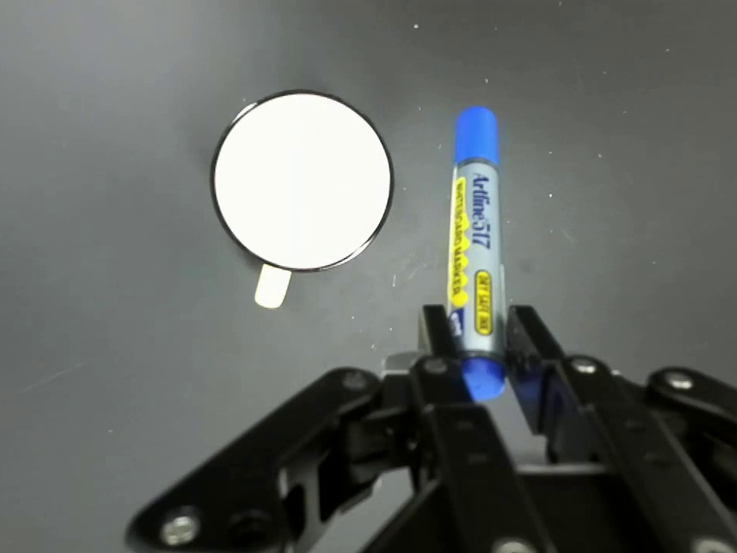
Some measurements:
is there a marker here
yes
